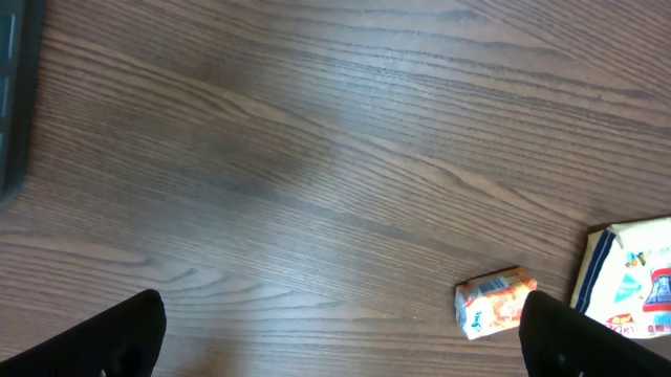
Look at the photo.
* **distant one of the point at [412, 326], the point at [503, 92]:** The point at [412, 326]
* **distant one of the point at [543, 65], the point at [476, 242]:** The point at [476, 242]
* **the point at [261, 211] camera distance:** 30.0 cm
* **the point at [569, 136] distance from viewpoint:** 31.0 cm
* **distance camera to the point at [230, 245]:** 30.7 cm
